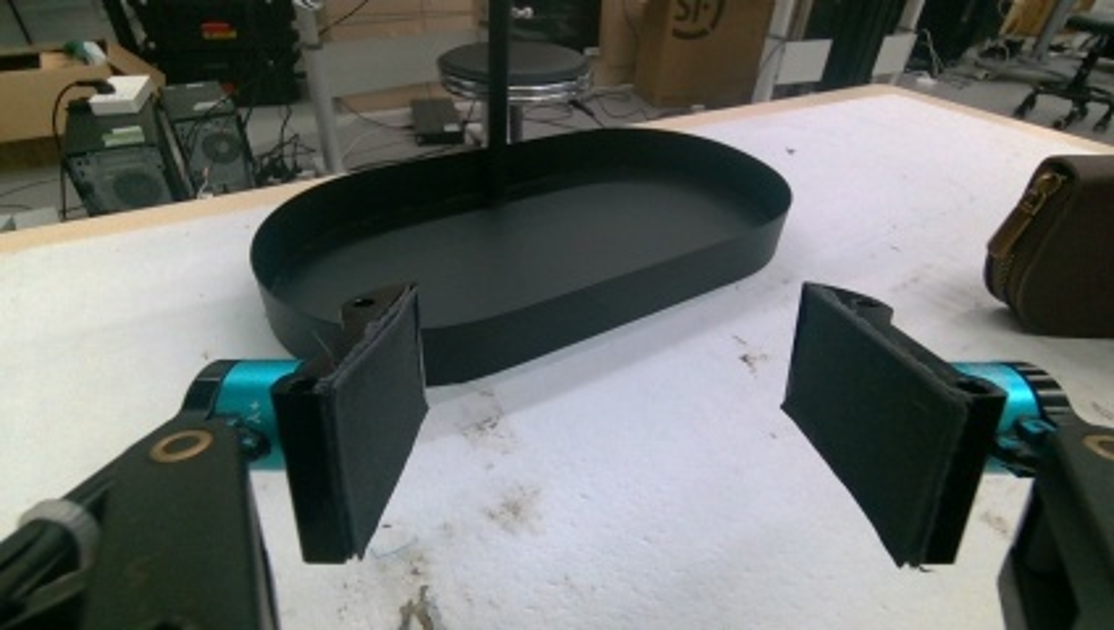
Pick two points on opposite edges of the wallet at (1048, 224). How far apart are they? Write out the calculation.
True size ≈ 8.5 cm
Endpoints: (1048, 158), (1048, 334)
Size in the image = 334 − 158 = 176 px
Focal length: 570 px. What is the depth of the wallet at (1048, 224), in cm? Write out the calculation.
Distance = focal length × true size / size in the image = 570 × 8.5 / 176 = 27.5 cm
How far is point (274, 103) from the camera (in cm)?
239.0
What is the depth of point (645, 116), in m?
2.537
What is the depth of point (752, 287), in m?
0.300
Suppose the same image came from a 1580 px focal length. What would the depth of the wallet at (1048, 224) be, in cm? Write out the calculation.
Distance = focal length × true size / size in the image = 1580 × 8.5 / 176 = 76.3 cm
